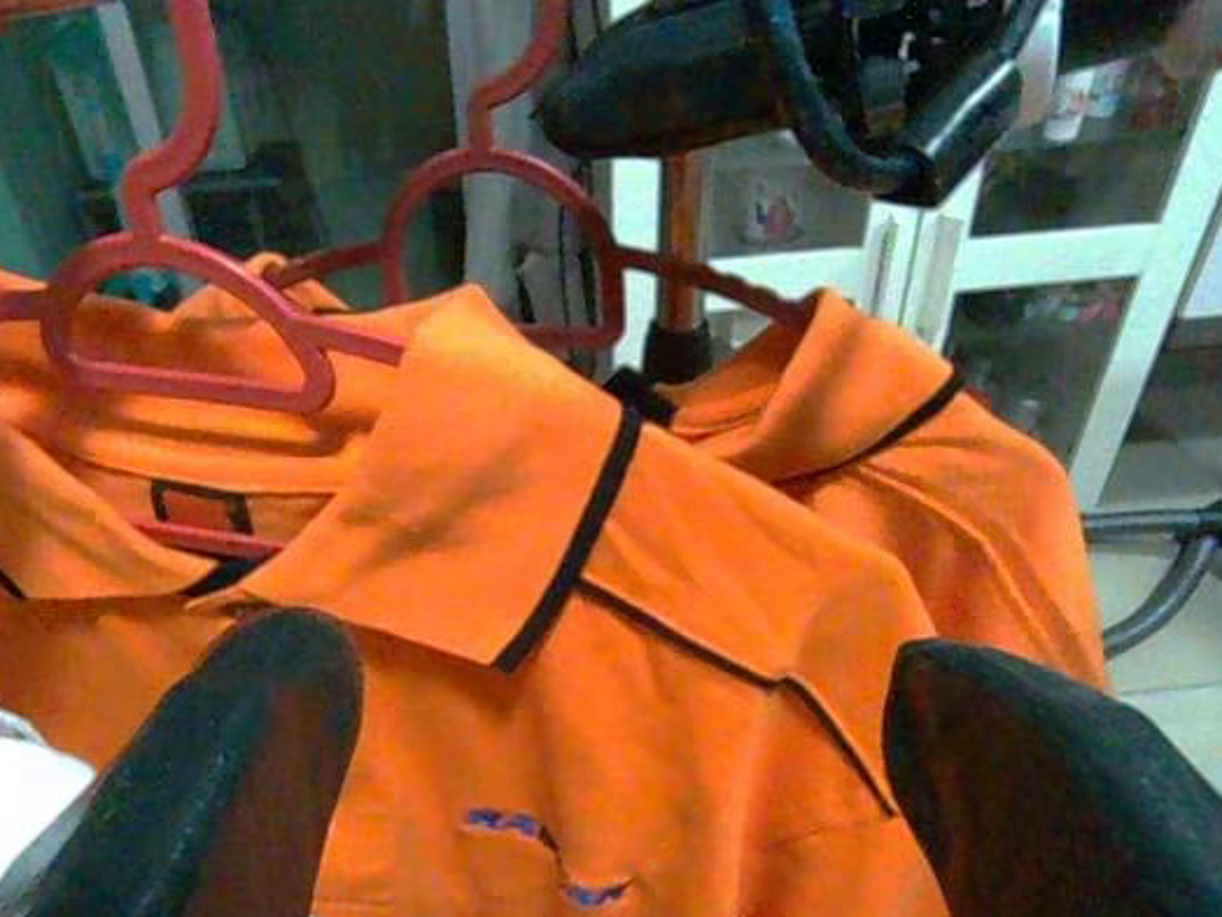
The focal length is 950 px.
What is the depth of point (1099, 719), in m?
0.074
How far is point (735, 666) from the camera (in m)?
0.232
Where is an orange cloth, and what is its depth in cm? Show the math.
Pixel: (966, 500)
Edges: (745, 348), (1097, 614)
Size in the image = √((1097 − 745)² + (614 − 348)²) = 441 px
Real size ≈ 13.2 cm
Distance = focal length × real size / size in the image = 950 × 13.2 / 441 = 28.4 cm
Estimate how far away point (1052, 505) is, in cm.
27.4
